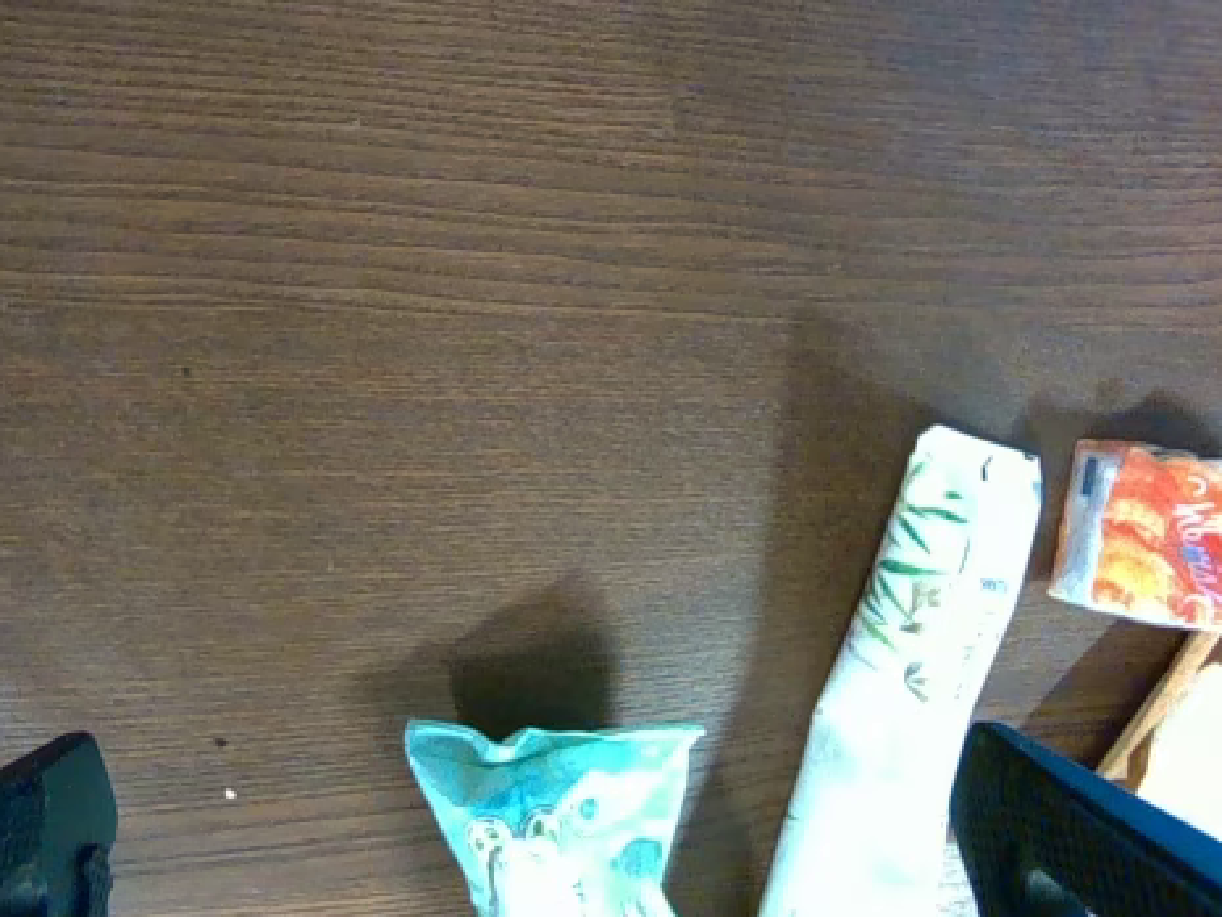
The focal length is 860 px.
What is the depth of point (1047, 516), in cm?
27.9
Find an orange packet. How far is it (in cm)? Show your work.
Pixel: (1199, 547)
Opposite edges: (1188, 625), (1209, 461)
Apparent size = √((1209 − 1188)² + (625 − 461)²) = 165 px
Physical size ≈ 5.1 cm
Depth = focal length × physical size ÷ apparent size = 860 × 5.1 ÷ 165 = 26.6 cm
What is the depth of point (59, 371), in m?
0.221
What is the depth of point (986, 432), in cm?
27.0
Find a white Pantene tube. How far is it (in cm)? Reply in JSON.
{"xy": [855, 871], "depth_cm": 25.2}
